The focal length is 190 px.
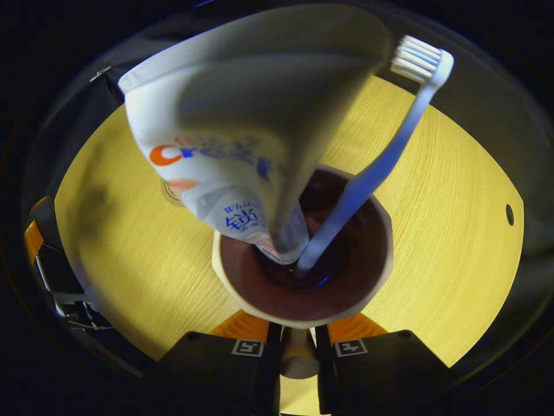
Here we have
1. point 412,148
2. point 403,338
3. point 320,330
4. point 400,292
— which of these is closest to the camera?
point 403,338

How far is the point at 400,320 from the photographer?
0.422ft

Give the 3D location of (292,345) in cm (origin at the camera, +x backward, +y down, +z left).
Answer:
(-7.0, 8.0, -0.6)

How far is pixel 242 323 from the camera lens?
0.293 feet

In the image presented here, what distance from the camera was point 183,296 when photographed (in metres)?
0.16

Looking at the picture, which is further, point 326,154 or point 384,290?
point 326,154

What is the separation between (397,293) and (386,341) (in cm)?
11.8

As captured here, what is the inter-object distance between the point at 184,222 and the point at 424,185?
0.28 m

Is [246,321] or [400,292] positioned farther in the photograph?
[400,292]

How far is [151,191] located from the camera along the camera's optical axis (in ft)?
0.67

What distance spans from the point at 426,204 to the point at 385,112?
0.553ft

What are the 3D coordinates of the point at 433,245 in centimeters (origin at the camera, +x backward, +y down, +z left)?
(-14.9, 4.7, -17.5)

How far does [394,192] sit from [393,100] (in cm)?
20.7

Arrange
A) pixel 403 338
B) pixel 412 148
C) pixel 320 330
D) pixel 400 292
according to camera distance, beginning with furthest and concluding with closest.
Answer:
pixel 412 148 → pixel 400 292 → pixel 320 330 → pixel 403 338

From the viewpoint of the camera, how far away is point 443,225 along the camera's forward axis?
0.15 metres

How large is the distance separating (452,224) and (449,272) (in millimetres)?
69

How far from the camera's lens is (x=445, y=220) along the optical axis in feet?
0.51

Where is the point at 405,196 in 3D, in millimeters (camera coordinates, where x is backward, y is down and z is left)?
(-171, -16, -143)

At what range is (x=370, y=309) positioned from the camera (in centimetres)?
13.9

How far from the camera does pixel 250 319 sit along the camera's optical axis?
94 mm

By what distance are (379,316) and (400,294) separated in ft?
0.11

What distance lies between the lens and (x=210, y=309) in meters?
0.15
